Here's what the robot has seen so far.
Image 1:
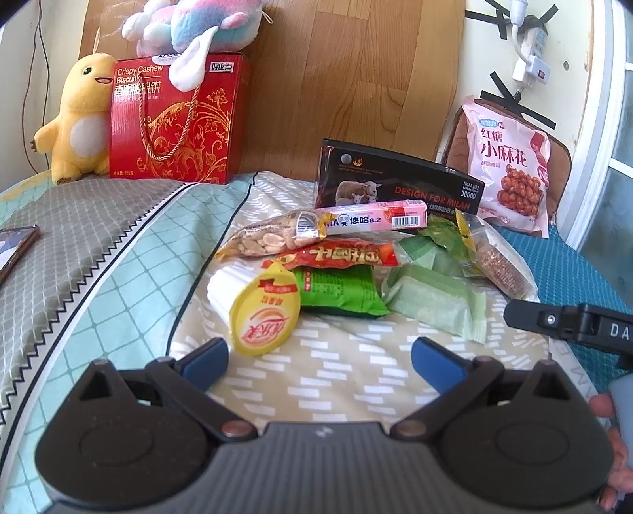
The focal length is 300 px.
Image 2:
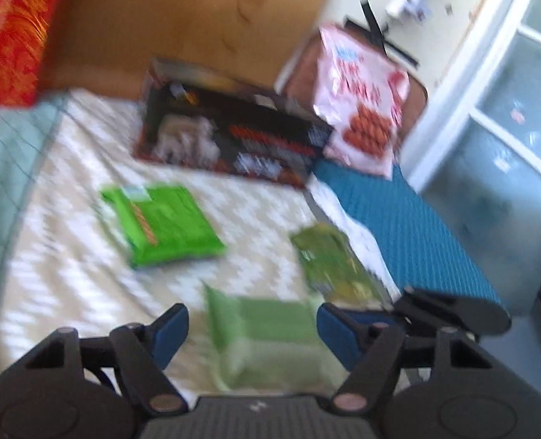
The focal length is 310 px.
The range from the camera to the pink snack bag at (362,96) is 0.459 meters.
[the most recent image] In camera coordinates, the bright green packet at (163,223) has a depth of 0.186 meters.
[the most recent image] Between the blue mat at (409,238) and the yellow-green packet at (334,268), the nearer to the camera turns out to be the yellow-green packet.
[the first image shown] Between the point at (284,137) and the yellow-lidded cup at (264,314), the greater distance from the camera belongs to the point at (284,137).
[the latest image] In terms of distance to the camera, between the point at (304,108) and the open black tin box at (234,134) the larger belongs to the point at (304,108).
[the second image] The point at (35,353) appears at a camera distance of 0.066 meters.
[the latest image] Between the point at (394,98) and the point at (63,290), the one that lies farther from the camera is the point at (394,98).
